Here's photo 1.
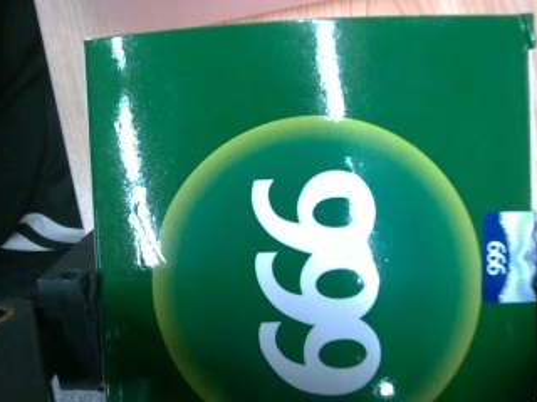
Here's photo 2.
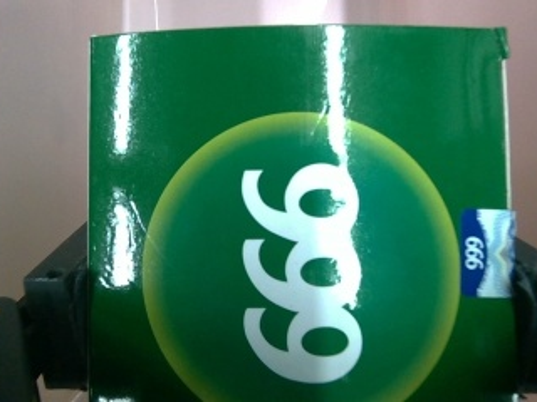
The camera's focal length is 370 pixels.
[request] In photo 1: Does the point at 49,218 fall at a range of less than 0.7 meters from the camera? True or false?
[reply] true
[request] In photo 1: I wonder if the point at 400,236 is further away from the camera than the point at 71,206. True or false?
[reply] false
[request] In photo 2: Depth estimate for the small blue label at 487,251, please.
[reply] ~0.070 meters
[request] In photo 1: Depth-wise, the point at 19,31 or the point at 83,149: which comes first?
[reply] the point at 83,149
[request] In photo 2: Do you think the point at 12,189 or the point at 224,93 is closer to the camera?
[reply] the point at 224,93
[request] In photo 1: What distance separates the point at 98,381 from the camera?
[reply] ~0.070 meters
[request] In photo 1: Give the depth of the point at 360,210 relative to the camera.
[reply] ~0.064 meters
